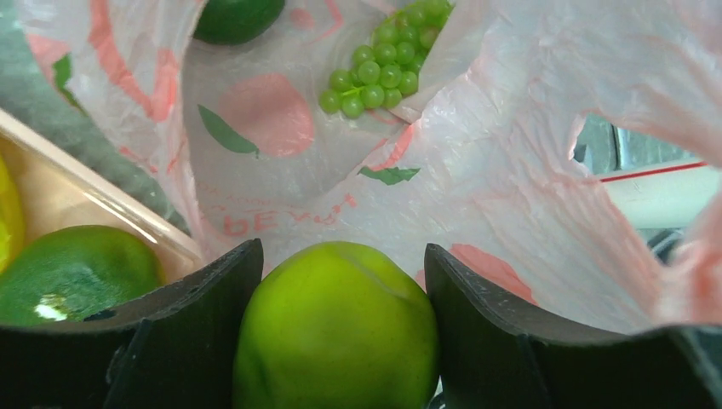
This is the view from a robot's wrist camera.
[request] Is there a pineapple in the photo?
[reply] No, there is no pineapple in view.
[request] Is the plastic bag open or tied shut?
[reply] The plastic bag is open.
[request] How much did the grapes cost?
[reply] The photo doesn't show a price, so I can't tell what the grapes cost.
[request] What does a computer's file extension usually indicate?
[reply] The type of file
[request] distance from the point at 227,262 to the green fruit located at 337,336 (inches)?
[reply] 1.8
